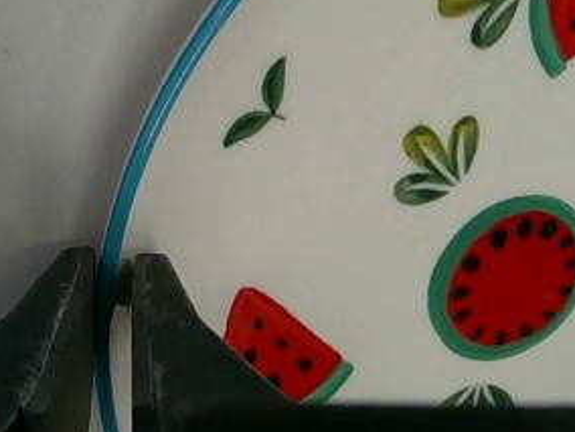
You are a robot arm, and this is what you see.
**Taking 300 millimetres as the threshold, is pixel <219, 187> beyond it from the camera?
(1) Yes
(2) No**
2

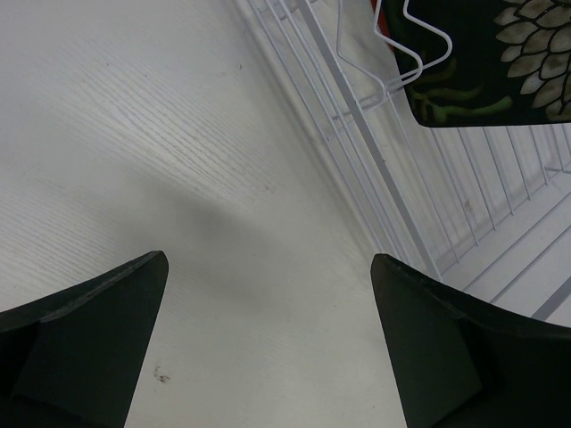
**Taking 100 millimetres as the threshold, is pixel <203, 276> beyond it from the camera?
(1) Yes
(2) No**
1

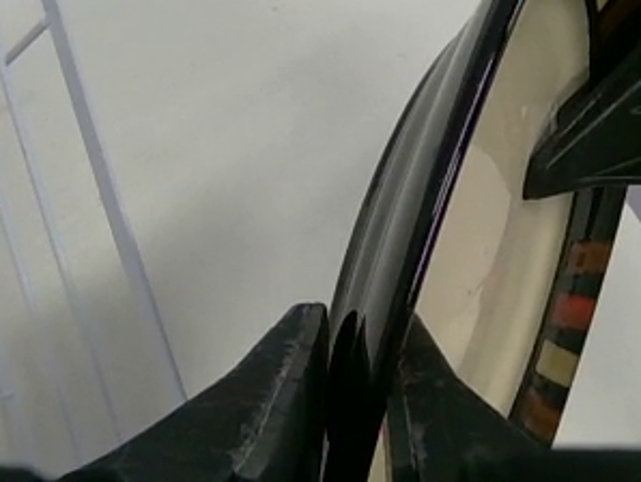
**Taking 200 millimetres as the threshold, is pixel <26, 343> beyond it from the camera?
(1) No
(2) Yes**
2

